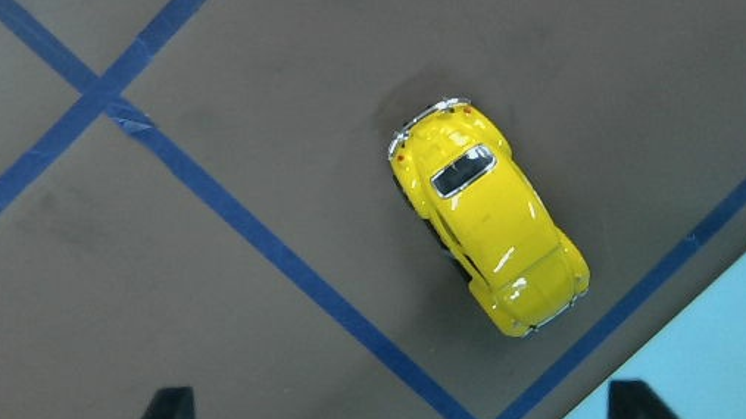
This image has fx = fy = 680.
With respect to the gripper, is the yellow beetle car near (x=458, y=177) located on the left or on the right? Answer: Right.
Given the gripper's current pointing direction, how far ahead of the fingertips is the yellow beetle car near (x=458, y=177)? Answer in cm. Answer: 11.2cm.
